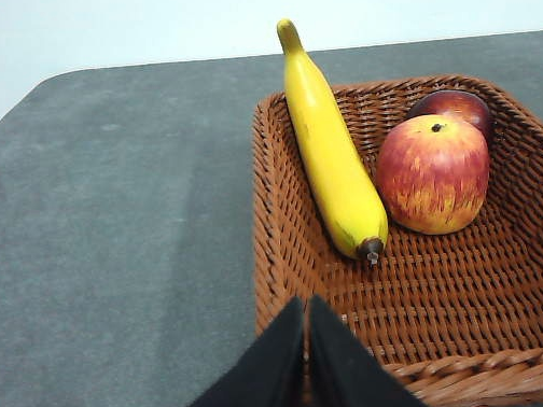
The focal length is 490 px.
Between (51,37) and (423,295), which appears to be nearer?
(423,295)

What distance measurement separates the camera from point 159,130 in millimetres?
517

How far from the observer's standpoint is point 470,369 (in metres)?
0.18

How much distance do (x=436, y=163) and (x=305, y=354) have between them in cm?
18.6

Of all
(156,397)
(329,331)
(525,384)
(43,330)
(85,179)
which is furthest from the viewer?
(85,179)

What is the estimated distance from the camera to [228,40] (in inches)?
27.16

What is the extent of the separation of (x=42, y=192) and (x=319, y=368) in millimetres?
392

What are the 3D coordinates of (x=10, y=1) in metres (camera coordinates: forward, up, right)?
(0.651, 0.260, -0.335)

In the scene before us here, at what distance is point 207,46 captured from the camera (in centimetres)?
69.4

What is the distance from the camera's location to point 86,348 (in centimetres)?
28.2

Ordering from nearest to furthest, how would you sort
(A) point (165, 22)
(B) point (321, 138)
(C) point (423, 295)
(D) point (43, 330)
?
(C) point (423, 295) → (D) point (43, 330) → (B) point (321, 138) → (A) point (165, 22)

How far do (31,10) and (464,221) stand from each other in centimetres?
62.0

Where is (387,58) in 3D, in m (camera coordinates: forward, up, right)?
(0.652, 0.197, 0.157)

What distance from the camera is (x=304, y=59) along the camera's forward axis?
0.36m

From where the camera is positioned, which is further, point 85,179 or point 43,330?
point 85,179

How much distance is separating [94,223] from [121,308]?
103 millimetres

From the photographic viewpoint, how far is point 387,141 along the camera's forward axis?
0.31 meters

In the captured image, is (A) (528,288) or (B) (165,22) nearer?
(A) (528,288)

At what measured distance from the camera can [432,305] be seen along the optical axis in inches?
10.53

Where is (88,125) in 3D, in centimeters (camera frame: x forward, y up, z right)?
(54.8, 8.5, -19.8)

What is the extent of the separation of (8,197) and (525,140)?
0.41 meters

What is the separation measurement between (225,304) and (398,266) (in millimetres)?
107

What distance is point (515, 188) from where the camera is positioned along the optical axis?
31.6cm
